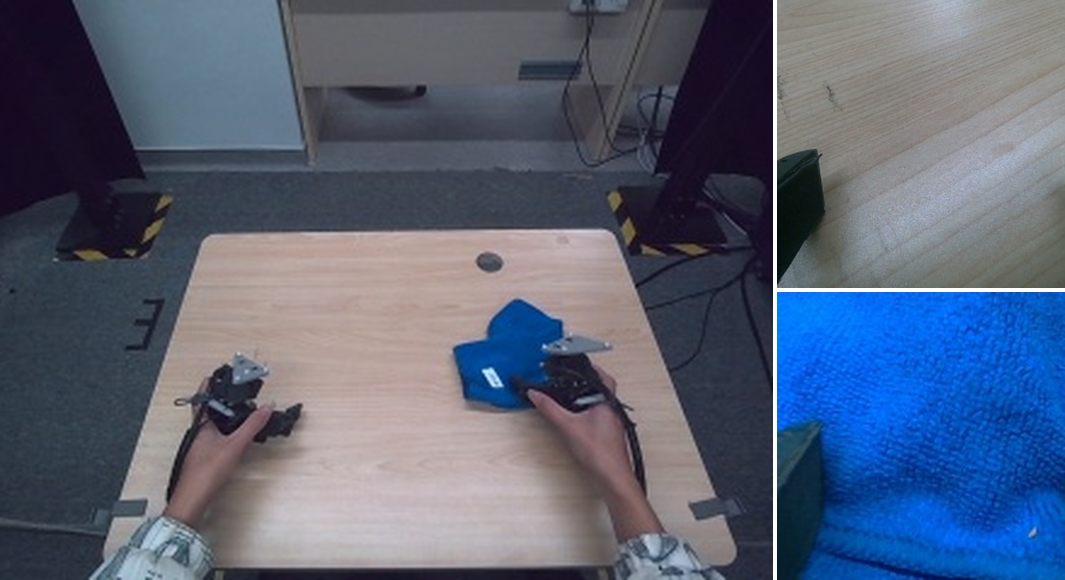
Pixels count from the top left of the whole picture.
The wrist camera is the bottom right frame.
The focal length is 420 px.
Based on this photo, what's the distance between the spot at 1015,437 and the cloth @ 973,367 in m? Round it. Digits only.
0.02

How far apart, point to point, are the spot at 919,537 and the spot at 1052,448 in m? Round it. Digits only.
0.03

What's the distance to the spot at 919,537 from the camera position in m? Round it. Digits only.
0.09

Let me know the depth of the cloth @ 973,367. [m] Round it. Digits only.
0.09

